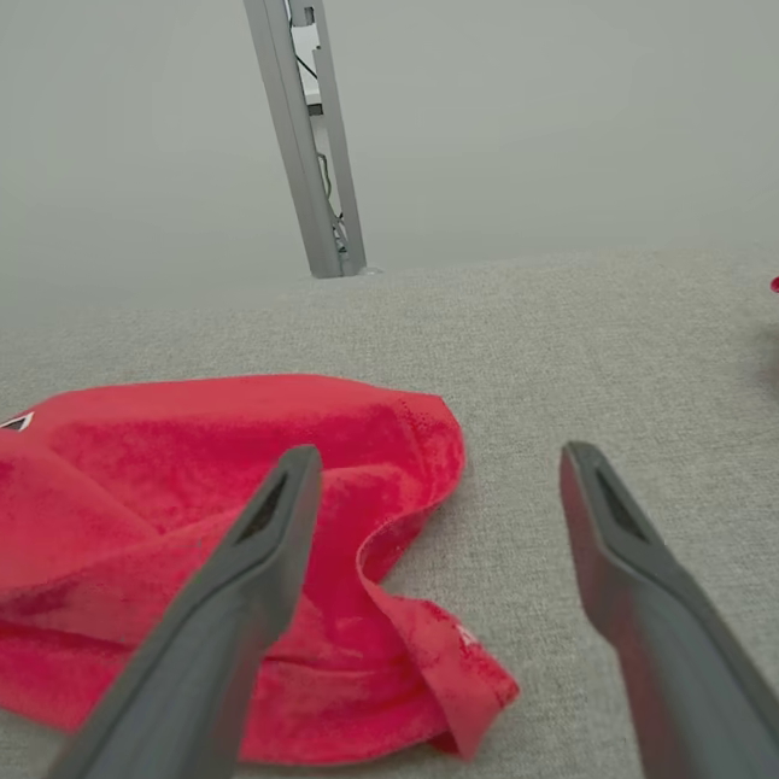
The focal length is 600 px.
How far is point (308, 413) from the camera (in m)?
0.214
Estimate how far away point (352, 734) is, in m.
0.137
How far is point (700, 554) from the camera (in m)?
0.187
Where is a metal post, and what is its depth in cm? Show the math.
Location: (300, 107)
Edge pixels: (269, 106), (337, 92)
Span in the image = √((337 − 269)² + (106 − 92)²) = 69 px
Actual span ≈ 6.9 cm
Depth = focal length × actual span ÷ span in the image = 600 × 6.9 ÷ 69 = 60.0 cm
